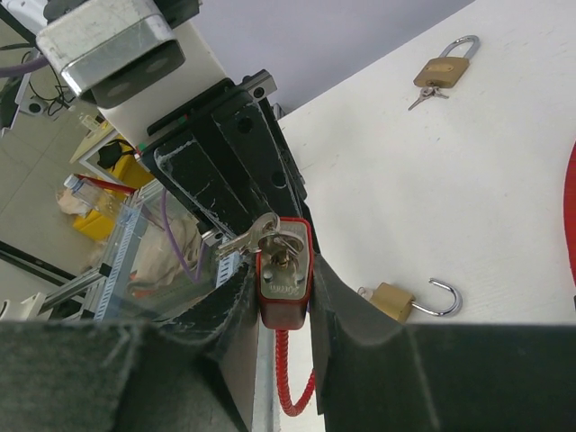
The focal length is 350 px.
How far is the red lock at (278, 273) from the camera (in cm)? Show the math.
Physical size ≈ 1.9 cm
Edges: (256, 273), (312, 273)
Size in the image = 312 - 256 = 56 px
Depth = focal length · physical size / size in the image = 350 · 1.9 / 56 = 11.9 cm
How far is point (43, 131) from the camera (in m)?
2.505
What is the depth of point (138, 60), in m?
0.128
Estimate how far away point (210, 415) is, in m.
0.063
